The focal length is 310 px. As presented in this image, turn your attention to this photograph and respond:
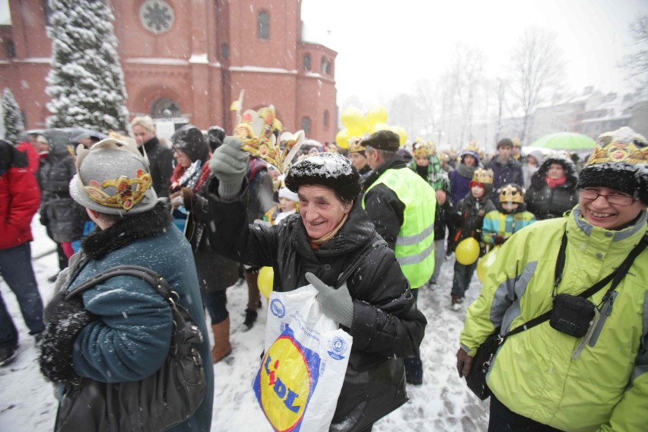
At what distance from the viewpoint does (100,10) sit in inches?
587

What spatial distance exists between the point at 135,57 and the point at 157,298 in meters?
25.4

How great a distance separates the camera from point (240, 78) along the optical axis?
73.9 feet

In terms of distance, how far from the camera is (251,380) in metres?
3.26

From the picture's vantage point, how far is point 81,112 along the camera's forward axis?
14516 mm

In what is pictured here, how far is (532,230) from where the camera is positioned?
1816 millimetres

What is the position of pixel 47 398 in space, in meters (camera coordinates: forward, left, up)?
(2.96, 2.67, -1.77)

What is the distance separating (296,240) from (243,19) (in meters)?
25.5

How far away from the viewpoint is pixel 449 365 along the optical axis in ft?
11.8

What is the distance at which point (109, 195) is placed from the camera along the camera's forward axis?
1.45 m

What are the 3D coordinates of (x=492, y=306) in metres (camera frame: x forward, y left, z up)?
(1.93, -1.06, -0.57)

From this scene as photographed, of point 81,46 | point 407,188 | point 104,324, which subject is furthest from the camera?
point 81,46

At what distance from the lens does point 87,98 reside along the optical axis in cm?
1459

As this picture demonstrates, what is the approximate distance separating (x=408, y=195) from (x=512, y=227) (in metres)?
2.54

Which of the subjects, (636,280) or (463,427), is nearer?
(636,280)

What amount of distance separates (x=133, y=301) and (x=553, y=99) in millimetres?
38118

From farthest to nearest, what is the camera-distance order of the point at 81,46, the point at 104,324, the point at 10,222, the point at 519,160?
1. the point at 81,46
2. the point at 519,160
3. the point at 10,222
4. the point at 104,324

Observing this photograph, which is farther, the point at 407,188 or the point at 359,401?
the point at 407,188

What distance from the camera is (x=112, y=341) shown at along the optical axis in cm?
127

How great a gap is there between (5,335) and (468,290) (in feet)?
21.2

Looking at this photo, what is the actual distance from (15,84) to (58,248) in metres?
24.9

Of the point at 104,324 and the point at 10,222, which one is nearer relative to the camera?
the point at 104,324

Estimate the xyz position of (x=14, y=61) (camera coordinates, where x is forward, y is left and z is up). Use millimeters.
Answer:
(20328, 20549, 10262)
